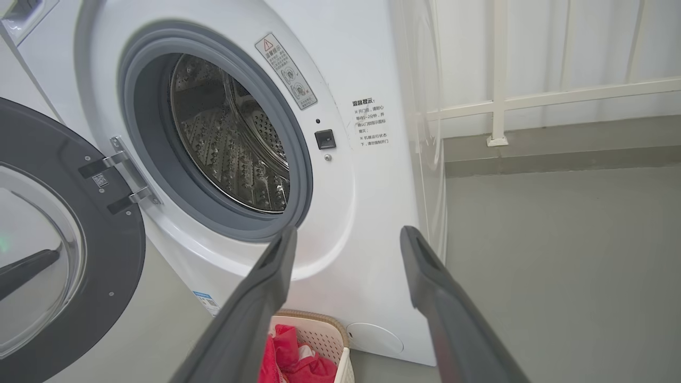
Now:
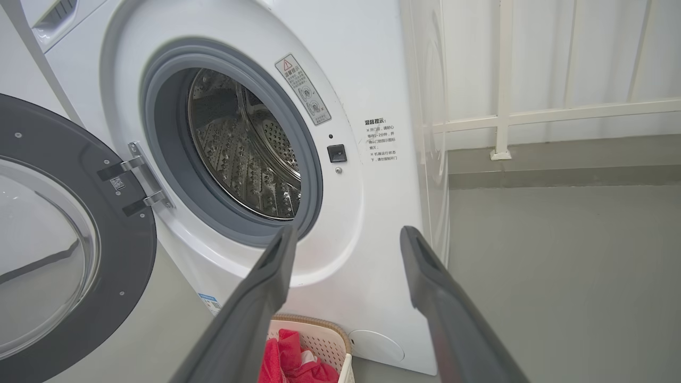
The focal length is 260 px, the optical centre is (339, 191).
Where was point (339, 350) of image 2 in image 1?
[337, 343]
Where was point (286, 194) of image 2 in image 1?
[279, 188]
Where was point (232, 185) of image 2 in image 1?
[223, 180]
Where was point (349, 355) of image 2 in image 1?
[346, 349]
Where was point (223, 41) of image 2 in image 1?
[199, 22]
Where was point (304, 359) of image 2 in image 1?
[302, 355]
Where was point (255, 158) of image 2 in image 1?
[246, 151]
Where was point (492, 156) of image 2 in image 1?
[489, 142]
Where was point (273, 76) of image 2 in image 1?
[253, 58]
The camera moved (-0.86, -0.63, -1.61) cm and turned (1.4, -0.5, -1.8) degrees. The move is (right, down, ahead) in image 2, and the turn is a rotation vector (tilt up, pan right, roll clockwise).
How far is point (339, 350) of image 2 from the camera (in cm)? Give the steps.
Match in image 1: (337, 343)
Lens distortion: small
Without the rotation = (337, 343) rotated by (-1.4, 0.5, 1.8) degrees = (334, 352)
Parallax in x = 334 − 339 = -5 px, too small to triangulate
Estimated depth ≈ 44.5 cm
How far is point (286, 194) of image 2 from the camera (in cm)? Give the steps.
Match in image 1: (279, 188)
Lens distortion: small
Without the rotation = (279, 188) rotated by (-1.4, 0.5, 1.8) degrees = (281, 193)
Parallax in x = 281 − 286 = -5 px, too small to triangulate
Estimated depth ≈ 69.2 cm
